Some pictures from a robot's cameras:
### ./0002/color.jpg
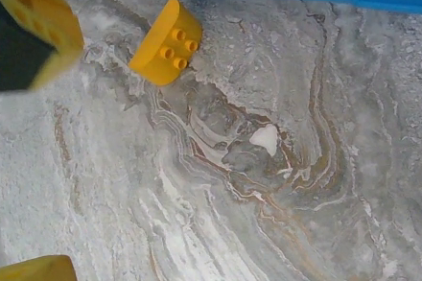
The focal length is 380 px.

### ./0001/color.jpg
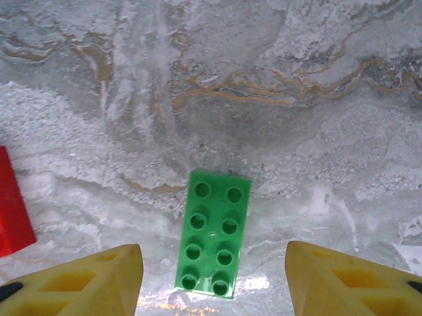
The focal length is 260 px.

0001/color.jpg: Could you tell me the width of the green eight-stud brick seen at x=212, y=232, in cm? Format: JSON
{"estimate_cm": 3.1}
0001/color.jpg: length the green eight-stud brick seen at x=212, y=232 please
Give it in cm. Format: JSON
{"estimate_cm": 6.3}
